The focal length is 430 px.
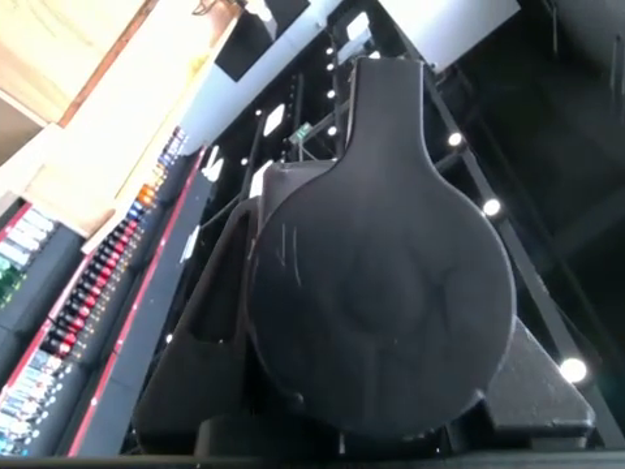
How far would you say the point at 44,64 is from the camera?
677mm

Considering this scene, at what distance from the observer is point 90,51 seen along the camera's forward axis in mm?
667

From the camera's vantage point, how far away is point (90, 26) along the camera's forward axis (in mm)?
645

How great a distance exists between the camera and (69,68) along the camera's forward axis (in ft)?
2.235

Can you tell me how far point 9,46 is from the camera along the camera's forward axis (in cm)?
65.8

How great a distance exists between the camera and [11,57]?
670mm

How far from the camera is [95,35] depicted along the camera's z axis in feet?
2.141
